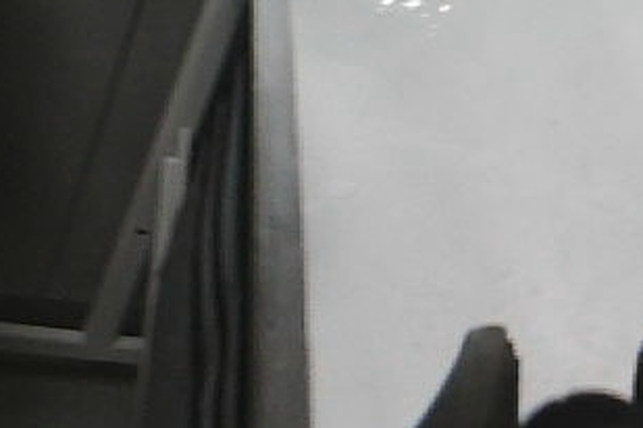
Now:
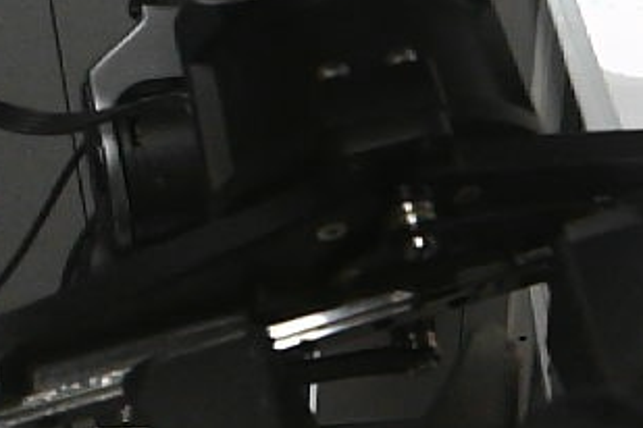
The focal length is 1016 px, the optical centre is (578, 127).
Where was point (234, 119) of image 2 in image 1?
moved
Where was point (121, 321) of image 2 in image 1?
moved
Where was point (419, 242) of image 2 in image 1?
moved
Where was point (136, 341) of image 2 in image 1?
moved
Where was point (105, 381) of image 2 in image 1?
moved
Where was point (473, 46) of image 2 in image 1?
moved
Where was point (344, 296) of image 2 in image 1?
moved
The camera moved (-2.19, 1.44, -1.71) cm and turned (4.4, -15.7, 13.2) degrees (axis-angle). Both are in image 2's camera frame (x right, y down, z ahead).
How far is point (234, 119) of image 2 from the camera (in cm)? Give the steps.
In image 1: it moved, so can't triangulate
Depth by eye: about 17.9 cm
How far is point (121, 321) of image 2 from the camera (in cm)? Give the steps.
In image 1: it moved, so can't triangulate
Depth by eye: about 17.0 cm
